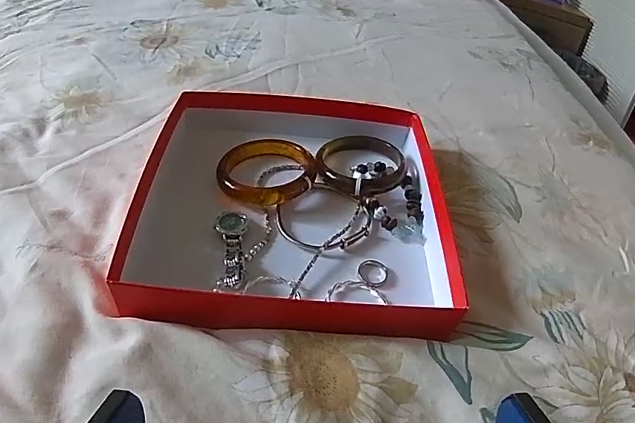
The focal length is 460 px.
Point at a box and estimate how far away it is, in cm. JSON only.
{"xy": [166, 263], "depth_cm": 28.5}
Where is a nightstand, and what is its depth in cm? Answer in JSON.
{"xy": [562, 25], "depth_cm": 138.4}
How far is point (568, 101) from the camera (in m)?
0.489
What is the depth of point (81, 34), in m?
0.520
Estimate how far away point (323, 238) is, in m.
0.319
